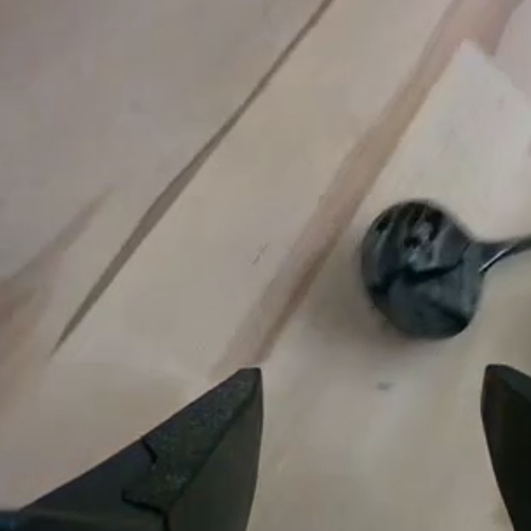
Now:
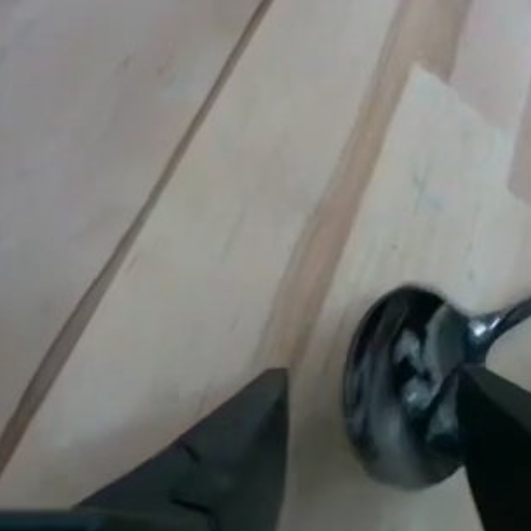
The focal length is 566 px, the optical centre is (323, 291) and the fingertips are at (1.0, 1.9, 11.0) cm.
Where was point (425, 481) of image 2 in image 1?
[425, 332]
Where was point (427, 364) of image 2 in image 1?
[432, 247]
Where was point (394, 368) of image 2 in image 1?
[406, 238]
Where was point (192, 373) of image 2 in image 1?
[250, 242]
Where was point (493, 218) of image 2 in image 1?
[512, 171]
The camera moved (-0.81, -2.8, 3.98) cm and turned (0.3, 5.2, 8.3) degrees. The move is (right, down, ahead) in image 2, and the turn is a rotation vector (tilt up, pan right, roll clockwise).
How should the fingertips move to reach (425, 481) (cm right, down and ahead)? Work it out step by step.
In image 1: (425, 332)
Lens distortion: small
Corrected for the turn = (425, 332) rotated by (-0.3, -5.2, -8.3) degrees = (378, 323)
Parallax in y = 323 - 481 = -158 px
Pixels from centre = 323 - 291 = 32 px
Depth = (focal length * move down - pixels from centre * move ahead) / parallax = (566 * (-2.8) - 32 * 3.98) / (-158) = (-1584.8 - 127.36) / (-158) = -1712.16 / (-158) = 10.8 cm
Right of the camera = (x - centre x) * depth / focal length = (425 - 323) * 10.8 / 566 = 1.9 cm
Down from the camera = (y - centre y) * depth / focal length = (481 - 291) * 10.8 / 566 = 3.6 cm
From the fingertips = (right, down, depth) - fingertips = (1.9, 3.6, 10.8) - (1.0, 1.9, 11.0) = (0.9, 1.7, -0.2) cm
Between the fingers? maybe
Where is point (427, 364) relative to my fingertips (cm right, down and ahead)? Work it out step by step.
In image 1: (432, 247)
Lens distortion: small
Corrected for the turn = (432, 247) rotated by (-0.3, -5.2, -8.3) degrees = (372, 239)
Parallax in y = 239 - 364 = -125 px
Pixels from centre = 239 - 291 = -52 px
Depth = (focal length * move down - pixels from centre * move ahead) / parallax = (566 * (-2.8) - (-52) * 3.98) / (-125) = (-1584.8 - (-206.96)) / (-125) = -1377.84 / (-125) = 11.0 cm
Right of the camera = (x - centre x) * depth / focal length = (427 - 323) * 11.0 / 566 = 2.0 cm
Down from the camera = (y - centre y) * depth / focal length = (364 - 291) * 11.0 / 566 = 1.4 cm
From the fingertips = (right, down, depth) - fingertips = (2.0, 1.4, 11.0) - (1.0, 1.9, 11.0) = (1.0, -0.5, 0.0) cm
Between the fingers? yes
